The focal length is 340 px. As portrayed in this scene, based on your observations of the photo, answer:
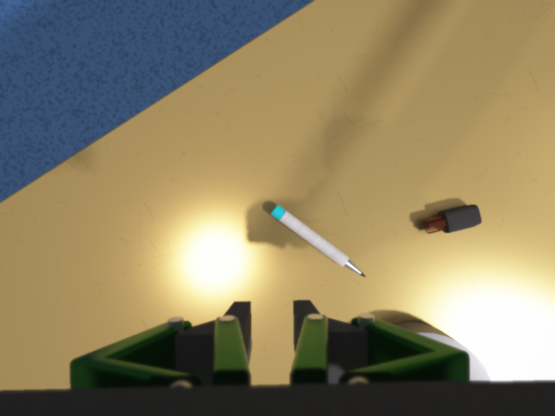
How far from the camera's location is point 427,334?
10.31 inches

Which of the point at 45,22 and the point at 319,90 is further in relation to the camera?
the point at 45,22

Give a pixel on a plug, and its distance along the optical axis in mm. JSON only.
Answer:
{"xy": [453, 219], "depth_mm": 273}

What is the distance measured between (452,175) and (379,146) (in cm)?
6.6

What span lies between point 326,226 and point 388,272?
64 mm

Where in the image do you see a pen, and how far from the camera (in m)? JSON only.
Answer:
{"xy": [314, 239], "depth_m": 0.276}

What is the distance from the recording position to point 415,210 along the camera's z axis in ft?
0.942

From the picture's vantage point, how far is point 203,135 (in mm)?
286

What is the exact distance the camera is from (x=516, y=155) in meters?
0.289

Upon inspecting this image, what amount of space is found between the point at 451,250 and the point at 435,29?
0.611ft

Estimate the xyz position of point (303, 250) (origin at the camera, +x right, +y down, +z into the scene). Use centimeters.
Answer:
(2.2, 3.6, 28.6)

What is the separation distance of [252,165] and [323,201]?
0.217 ft

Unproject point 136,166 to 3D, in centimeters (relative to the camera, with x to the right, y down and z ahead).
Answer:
(-11.7, -3.4, 28.5)

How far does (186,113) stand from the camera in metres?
0.286

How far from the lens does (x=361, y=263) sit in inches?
11.26

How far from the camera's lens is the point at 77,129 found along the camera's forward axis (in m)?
0.979

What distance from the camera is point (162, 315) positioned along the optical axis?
11.16 inches

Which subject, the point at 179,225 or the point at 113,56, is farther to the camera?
the point at 113,56
